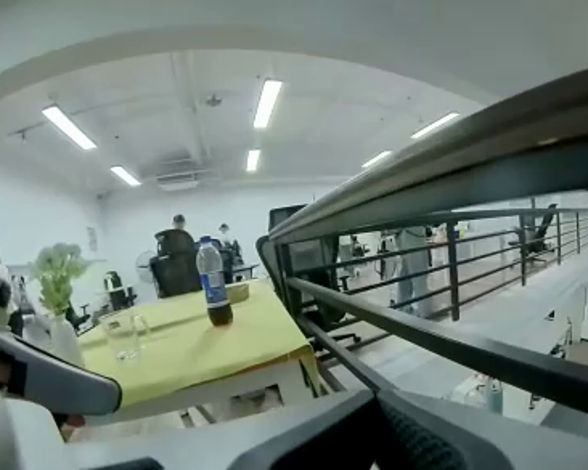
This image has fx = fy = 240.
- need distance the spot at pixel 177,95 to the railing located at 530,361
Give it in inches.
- Approximately 179.5 inches.
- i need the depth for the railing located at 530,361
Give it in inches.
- Roughly 4.8 inches.
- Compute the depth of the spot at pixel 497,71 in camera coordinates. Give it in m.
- The spot at pixel 497,71 sits about 1.663 metres away.
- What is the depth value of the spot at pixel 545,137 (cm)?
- I'd estimate 9.9 centimetres.
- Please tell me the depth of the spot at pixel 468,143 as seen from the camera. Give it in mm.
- Estimated at 162 millimetres.
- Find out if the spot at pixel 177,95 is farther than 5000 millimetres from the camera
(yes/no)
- no
